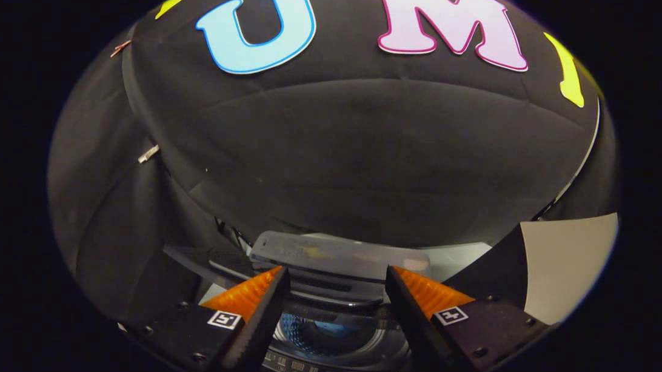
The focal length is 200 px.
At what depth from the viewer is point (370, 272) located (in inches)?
11.15

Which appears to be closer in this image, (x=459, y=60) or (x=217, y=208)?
(x=459, y=60)

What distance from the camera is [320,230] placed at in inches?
34.63

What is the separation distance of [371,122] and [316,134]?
0.14m

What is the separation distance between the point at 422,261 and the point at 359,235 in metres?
0.58

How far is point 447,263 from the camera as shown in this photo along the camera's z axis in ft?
2.46

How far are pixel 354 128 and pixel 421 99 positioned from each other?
0.567 feet

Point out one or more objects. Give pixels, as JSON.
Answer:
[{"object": "pale panel", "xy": [569, 267]}, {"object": "top-loading washing machine", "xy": [333, 352]}]

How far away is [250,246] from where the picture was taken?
109.6 cm

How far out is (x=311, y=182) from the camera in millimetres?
631

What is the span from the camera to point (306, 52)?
0.32 m

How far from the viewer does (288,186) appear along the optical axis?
671 mm

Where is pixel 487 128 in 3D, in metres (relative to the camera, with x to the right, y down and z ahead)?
(0.367, -0.160, 0.344)

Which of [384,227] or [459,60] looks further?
[384,227]

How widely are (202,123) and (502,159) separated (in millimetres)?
893

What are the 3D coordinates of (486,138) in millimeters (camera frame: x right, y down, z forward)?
(378, -138, 363)

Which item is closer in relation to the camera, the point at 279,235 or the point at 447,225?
the point at 279,235

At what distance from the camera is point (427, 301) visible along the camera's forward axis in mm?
84
